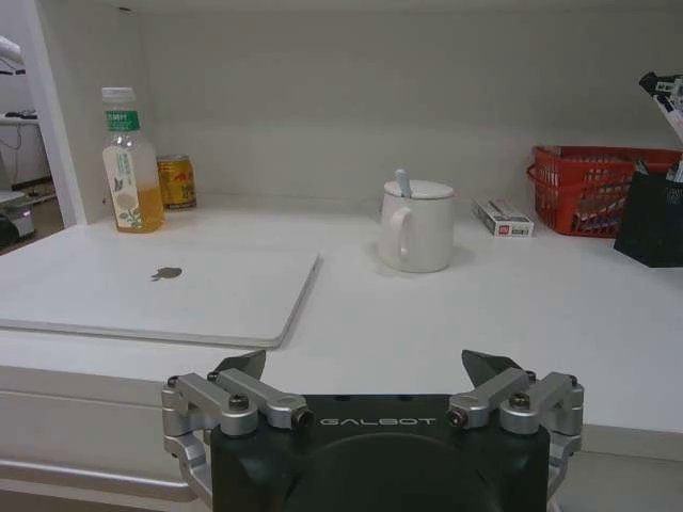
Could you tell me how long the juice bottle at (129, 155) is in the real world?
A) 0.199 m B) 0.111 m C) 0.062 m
A
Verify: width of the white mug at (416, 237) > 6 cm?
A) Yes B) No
A
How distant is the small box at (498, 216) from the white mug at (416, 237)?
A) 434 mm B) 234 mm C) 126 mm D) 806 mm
B
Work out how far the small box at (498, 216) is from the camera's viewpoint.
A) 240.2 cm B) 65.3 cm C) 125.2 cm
B
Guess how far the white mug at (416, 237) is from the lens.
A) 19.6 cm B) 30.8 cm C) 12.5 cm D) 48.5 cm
D
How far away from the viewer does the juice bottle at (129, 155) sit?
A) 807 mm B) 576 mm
B
